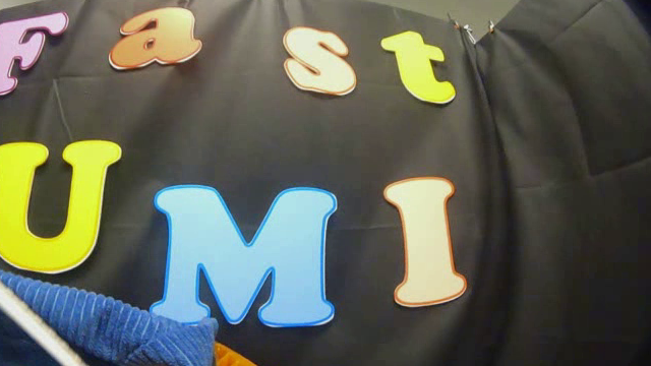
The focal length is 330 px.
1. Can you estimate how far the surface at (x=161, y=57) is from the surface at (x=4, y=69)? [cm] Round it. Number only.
43
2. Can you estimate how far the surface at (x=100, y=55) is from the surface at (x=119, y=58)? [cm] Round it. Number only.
6
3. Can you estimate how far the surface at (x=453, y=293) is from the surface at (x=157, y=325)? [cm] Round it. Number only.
65
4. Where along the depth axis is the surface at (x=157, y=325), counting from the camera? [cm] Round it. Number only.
11
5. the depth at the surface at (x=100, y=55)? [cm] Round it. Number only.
57
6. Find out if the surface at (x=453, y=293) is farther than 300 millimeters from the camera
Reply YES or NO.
YES
